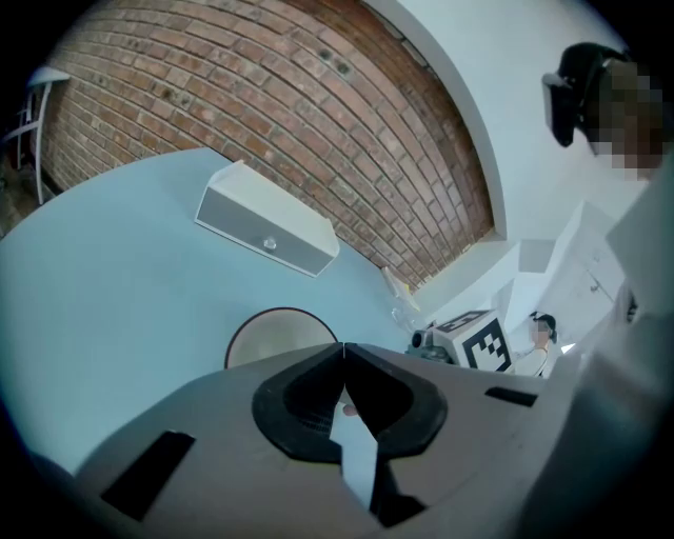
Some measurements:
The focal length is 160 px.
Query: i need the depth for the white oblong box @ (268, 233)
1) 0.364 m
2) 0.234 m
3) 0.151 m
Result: 2
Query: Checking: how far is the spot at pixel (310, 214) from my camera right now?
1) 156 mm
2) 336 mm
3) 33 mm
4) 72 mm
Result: 2
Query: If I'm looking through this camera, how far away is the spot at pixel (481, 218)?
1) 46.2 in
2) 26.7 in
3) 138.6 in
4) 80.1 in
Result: 2
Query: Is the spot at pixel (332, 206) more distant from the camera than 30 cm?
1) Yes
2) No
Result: 1
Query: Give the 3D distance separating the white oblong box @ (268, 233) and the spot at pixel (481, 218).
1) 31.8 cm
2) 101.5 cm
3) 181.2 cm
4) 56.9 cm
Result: 2
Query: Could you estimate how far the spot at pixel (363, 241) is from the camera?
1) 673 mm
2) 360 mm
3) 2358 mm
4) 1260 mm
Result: 1
